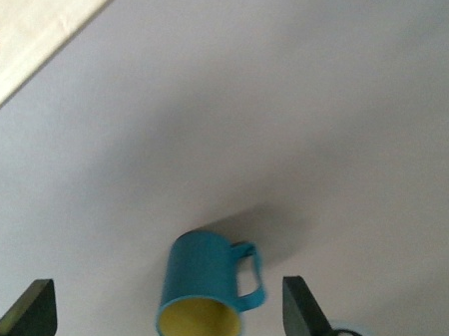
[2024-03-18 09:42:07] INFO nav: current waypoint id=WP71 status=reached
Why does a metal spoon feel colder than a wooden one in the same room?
Metal conducts heat away from your skin faster than wood does.
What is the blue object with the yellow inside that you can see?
A mug
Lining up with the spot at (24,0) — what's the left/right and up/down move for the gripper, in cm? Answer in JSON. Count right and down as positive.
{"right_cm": -13.2, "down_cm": -15.9}
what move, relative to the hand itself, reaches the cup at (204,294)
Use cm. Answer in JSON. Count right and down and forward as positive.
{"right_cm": 1.9, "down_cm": 9.2, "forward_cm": 15.9}
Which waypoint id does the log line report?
WP71
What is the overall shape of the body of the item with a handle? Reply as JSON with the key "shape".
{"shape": "cylinder"}
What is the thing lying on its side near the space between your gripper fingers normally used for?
It is normally used for drinking hot drinks such as coffee or tea.
